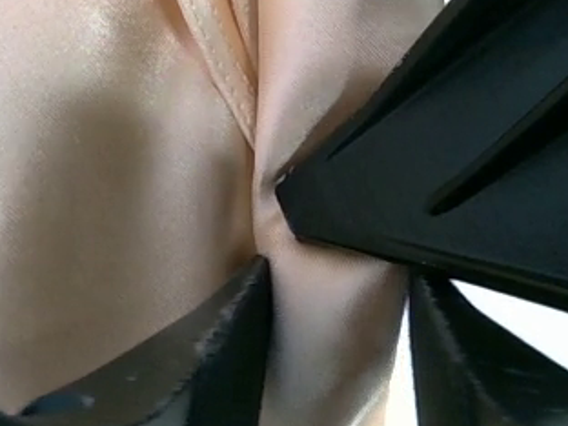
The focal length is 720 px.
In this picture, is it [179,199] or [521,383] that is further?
[179,199]

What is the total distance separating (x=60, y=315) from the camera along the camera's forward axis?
0.131 metres

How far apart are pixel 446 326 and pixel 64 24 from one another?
0.272ft

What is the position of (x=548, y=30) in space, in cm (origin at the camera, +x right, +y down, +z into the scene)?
(4.2, -2.9, 11.0)

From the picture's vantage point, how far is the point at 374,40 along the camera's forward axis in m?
0.139

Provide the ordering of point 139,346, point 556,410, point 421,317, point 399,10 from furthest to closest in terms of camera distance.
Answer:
point 399,10, point 421,317, point 139,346, point 556,410

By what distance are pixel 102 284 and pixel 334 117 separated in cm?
5.4

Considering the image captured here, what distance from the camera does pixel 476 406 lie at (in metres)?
0.077

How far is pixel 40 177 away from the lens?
0.127 m

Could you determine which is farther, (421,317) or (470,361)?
(421,317)

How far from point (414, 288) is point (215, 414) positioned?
0.175 feet

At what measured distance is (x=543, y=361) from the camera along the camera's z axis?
0.297 ft

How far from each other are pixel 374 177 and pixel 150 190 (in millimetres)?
43

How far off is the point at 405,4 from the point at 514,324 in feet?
0.366

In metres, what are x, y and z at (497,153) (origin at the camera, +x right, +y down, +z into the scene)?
(0.034, -0.009, 0.111)

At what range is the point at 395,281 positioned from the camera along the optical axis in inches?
5.60

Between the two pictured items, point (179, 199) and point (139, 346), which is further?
point (179, 199)

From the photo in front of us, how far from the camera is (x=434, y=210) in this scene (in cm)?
12.1

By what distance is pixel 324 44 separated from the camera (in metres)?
0.137

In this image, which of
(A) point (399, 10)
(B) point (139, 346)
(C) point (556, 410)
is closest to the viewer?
(C) point (556, 410)

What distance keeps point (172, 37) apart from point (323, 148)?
0.036 m

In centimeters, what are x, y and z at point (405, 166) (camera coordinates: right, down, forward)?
(2.1, -0.8, 12.5)

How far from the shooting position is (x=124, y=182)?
0.446ft
